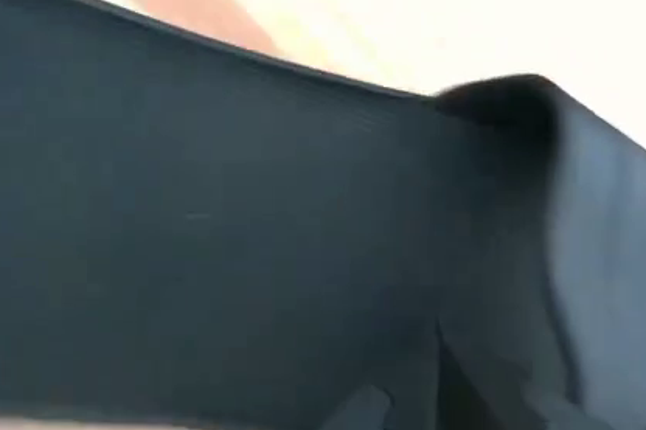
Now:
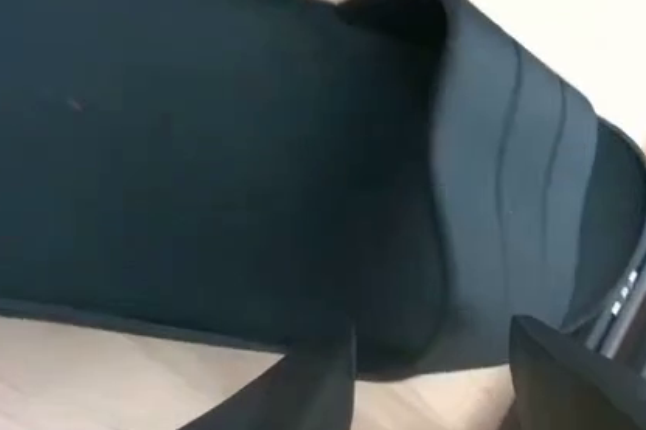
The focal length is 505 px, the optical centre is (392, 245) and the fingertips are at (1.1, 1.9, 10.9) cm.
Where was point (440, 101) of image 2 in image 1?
[554, 201]
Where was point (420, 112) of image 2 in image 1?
[523, 203]
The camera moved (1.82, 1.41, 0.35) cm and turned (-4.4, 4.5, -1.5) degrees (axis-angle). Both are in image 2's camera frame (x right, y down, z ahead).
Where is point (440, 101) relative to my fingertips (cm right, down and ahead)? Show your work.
In image 1: (554, 201)
Lens distortion: small
Corrected for the turn = (554, 201) rotated by (4.4, -4.5, 1.5) degrees = (514, 167)
Disparity in x = 514 - 440 = 74 px
Pixels from centre = 514 - 392 = 122 px
Depth = (focal length * move right - pixels from centre * move ahead) / disparity = (505 * 1.82 - 122 * 0.35) / 74 = (919.1 - 42.7) / 74 = 876.4 / 74 = 11.8 cm
Right of the camera = (x - centre x) * depth / focal length = (440 - 392) * 11.8 / 505 = 1.1 cm
Down from the camera = (y - centre y) * depth / focal length = (101 - 245) * 11.8 / 505 = -3.4 cm
From the fingertips = (right, down, depth) - fingertips = (1.1, -3.4, 11.8) - (1.1, 1.9, 10.9) = (0.0, -5.3, 0.9) cm
Between the fingers? no
